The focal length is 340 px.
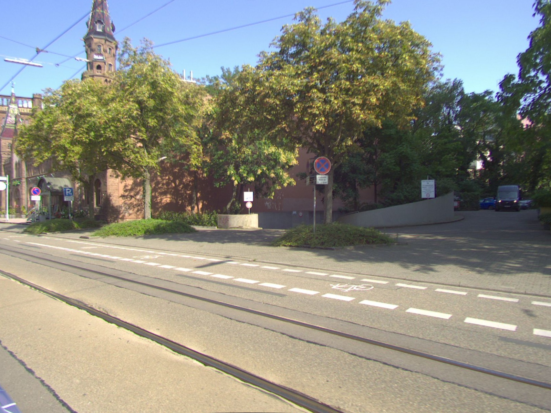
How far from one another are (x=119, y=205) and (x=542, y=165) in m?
62.9

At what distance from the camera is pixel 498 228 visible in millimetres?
19119

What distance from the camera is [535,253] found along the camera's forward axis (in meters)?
10.3

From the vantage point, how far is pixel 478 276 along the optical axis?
7.64m

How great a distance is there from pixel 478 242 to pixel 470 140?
141 ft

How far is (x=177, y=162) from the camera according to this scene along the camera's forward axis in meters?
28.3

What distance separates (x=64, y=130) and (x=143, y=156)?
14.1 ft

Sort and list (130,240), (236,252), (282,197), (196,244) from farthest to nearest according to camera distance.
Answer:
(282,197) > (130,240) > (196,244) > (236,252)

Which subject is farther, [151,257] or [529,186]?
[529,186]

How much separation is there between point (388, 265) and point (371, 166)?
72.5ft

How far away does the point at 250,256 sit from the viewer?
1074 centimetres

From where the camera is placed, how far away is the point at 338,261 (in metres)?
9.65

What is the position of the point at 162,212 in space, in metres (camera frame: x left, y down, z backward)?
(10.52, 0.51, -31.28)

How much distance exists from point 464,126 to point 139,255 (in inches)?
2463

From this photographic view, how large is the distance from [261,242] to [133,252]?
519cm

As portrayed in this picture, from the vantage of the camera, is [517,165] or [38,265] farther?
[517,165]

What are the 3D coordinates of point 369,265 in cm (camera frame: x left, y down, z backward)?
(-240, 147, -901)

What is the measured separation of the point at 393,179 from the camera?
2593cm

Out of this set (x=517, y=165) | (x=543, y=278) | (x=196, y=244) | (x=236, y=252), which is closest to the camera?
(x=543, y=278)

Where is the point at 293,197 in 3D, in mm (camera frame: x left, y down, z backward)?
(-1897, -951, -37446)

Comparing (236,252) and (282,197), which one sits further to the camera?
(282,197)

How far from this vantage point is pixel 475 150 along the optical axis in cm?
5866

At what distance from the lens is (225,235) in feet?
63.3
